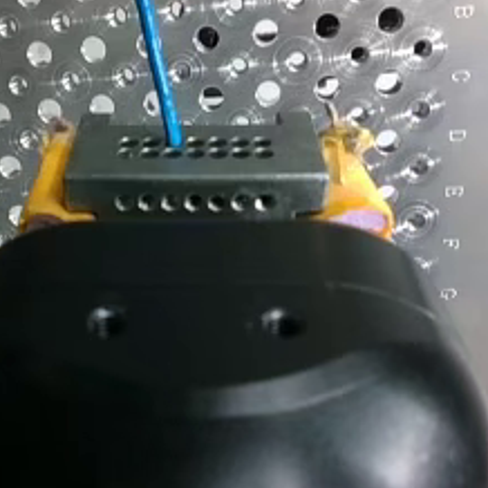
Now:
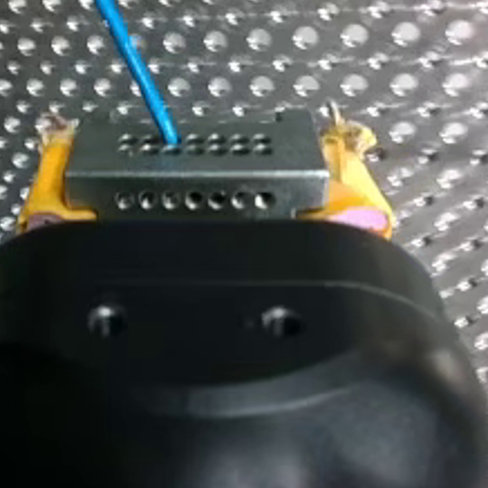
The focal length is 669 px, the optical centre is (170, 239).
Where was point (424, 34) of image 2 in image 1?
out of view
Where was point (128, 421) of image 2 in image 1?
on the gripper
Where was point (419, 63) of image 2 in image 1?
out of view
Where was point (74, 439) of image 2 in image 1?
on the gripper
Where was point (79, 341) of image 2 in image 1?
on the gripper
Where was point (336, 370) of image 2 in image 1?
on the gripper
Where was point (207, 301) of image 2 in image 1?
on the gripper
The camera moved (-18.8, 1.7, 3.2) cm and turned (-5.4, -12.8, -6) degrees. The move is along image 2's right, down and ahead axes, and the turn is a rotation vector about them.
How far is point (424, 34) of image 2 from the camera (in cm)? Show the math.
Match in image 1: out of view, so can't triangulate
Estimated depth ≈ 26.9 cm
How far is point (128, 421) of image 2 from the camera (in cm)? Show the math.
Match in image 1: it moves with the camera, so can't triangulate
Estimated depth ≈ 6.9 cm
